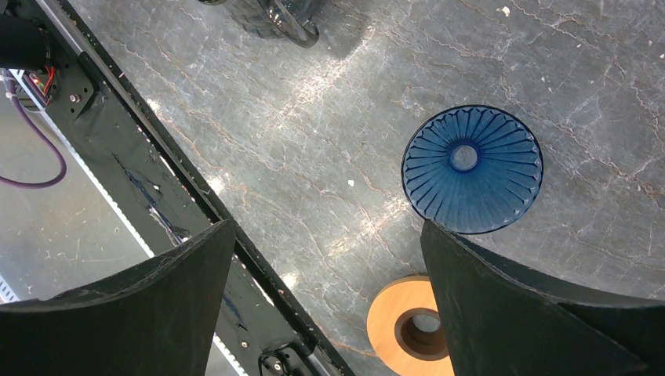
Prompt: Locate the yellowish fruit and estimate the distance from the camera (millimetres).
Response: not found

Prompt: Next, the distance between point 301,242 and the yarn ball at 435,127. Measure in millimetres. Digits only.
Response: not in frame

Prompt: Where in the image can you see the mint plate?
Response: mint plate not found

